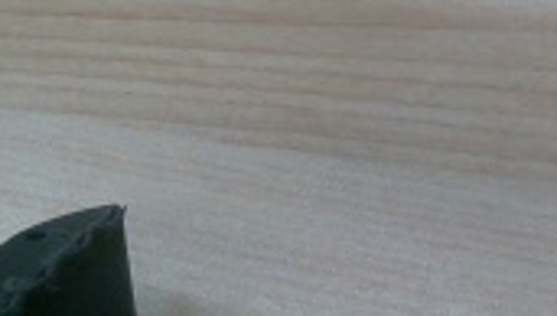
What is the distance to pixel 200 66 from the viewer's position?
0.412ft

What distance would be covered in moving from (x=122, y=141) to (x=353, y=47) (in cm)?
4.1

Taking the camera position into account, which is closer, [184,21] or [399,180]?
[399,180]

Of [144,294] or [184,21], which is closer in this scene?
[144,294]

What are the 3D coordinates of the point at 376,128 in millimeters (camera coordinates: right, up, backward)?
(16, 5, -114)

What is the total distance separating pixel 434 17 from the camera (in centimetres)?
12.3

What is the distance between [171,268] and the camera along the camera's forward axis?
0.108m

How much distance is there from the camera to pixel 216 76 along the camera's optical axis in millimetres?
124

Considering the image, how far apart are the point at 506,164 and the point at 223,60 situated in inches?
2.02

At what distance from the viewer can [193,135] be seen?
4.68 inches

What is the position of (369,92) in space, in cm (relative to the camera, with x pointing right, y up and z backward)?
(1.5, 1.1, -11.7)

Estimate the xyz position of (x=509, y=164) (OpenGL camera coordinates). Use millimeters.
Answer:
(36, -1, -107)

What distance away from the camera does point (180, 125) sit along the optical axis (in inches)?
4.74

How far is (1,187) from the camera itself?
0.394 feet

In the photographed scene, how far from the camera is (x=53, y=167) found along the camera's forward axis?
12.0cm

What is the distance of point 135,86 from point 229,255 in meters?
0.036

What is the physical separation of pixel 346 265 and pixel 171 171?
3.2 centimetres

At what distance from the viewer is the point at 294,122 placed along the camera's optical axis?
11.7cm

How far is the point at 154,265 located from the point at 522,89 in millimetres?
64
